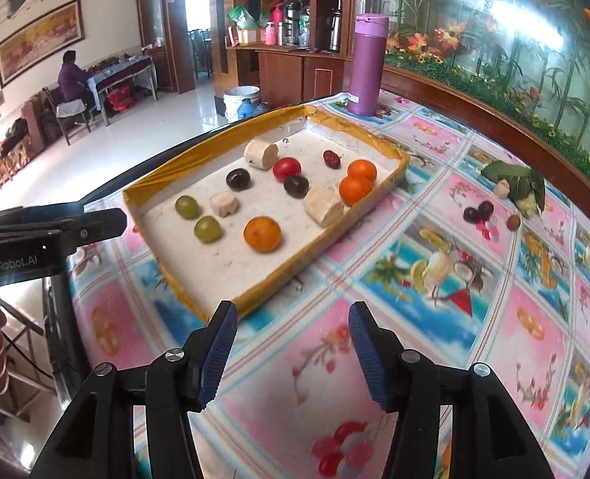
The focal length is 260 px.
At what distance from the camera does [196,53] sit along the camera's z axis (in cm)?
317.1

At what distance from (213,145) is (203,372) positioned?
0.28 metres

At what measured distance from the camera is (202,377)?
0.07 meters

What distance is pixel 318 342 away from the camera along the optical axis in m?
0.18

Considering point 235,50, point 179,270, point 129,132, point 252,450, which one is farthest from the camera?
point 129,132

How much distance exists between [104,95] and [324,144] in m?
4.03

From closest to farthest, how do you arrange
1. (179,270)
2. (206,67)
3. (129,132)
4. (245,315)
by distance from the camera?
(245,315) < (179,270) < (129,132) < (206,67)

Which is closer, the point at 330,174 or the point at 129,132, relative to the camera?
the point at 330,174

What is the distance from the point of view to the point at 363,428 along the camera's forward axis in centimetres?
13.3

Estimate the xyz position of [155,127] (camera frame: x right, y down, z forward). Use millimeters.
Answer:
(-1469, -1192, 2205)

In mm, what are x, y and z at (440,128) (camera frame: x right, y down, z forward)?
(303, -230, 431)

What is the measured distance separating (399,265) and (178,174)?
259 millimetres

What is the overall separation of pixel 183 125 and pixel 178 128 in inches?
2.43

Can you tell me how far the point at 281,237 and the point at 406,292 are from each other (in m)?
0.13

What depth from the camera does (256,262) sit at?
22.1 cm

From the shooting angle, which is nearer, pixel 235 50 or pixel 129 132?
pixel 235 50

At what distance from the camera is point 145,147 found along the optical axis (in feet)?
6.28

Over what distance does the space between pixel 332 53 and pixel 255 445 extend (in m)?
1.68

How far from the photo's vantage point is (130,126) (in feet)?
7.55

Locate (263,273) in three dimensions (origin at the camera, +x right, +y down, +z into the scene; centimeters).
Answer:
(-2.7, 2.9, 21.3)

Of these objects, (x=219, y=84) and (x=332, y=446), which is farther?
(x=219, y=84)

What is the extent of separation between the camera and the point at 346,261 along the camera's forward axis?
226mm

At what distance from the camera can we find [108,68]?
2118 mm
